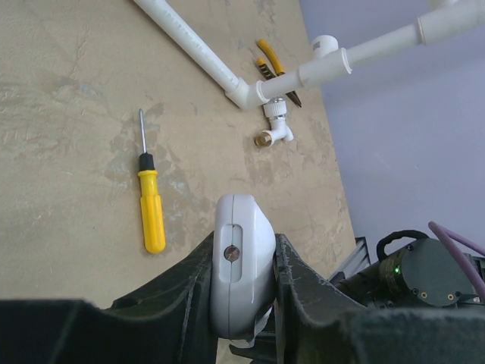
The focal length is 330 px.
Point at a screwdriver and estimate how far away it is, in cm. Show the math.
Pixel: (149, 201)
Edge pixels: (141, 109), (156, 252)
Size in pixels = √((156 - 141)² + (252 - 109)²) = 144 px
Real size ≈ 14.9 cm
Distance from the camera = focal length × real size / size in pixels = 330 × 14.9 / 144 = 34.1 cm
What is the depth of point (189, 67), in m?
0.425
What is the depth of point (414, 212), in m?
0.803
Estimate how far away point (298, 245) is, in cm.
57.9
